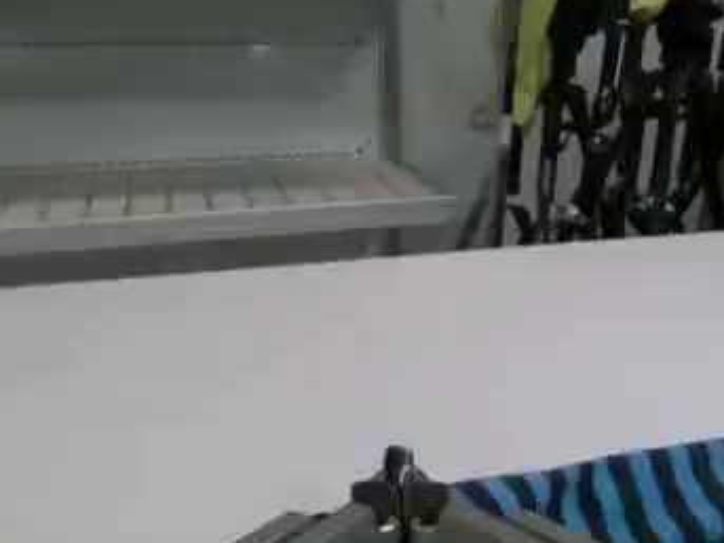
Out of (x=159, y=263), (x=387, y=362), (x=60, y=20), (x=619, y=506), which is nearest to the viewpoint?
(x=619, y=506)

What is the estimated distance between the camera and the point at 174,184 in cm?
114.3

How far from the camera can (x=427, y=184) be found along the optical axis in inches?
46.40

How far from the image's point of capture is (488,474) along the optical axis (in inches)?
11.91

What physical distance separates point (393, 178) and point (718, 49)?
0.859 m

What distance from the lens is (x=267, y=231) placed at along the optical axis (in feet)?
3.286

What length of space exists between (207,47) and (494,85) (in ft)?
1.833

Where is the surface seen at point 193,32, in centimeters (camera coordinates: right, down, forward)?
(-29.4, -41.2, 123.6)

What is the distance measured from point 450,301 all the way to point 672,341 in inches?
5.87

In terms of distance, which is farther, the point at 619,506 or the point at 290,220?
the point at 290,220

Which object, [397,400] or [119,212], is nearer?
[397,400]

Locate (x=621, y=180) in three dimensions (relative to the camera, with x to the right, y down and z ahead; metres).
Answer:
(0.478, -0.166, 1.301)

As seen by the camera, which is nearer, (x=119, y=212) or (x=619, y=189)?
(x=119, y=212)

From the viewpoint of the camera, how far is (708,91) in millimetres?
1353

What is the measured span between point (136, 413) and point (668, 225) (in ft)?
4.242

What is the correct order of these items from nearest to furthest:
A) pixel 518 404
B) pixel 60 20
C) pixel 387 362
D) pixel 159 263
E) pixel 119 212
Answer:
pixel 518 404
pixel 387 362
pixel 119 212
pixel 60 20
pixel 159 263

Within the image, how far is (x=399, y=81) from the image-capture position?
127.2cm

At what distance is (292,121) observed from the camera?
4.358ft

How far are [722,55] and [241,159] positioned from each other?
1.066m

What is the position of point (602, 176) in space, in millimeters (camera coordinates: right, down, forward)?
(392, -154, 1153)

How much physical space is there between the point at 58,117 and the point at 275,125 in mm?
378

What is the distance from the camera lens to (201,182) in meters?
1.164

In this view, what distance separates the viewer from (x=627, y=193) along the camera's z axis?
1.291 meters
